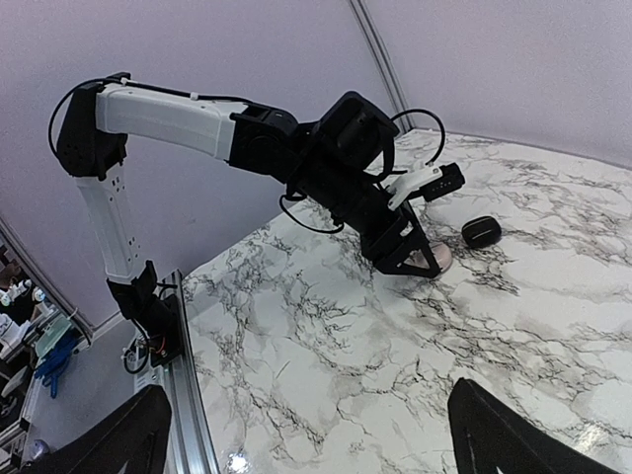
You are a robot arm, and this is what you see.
> At what distance from the camera does the spot at (251, 402) appear?
[A] 0.377 m
[B] 0.629 m
A
> At what distance from the camera does the spot at (145, 242) appear?
[A] 0.192 m
[B] 1.455 m
[C] 0.377 m
[D] 0.741 m
D
> At what distance from the camera does the spot at (110, 167) appear?
[A] 1.254 m
[B] 0.399 m
[C] 0.225 m
[D] 0.707 m
B
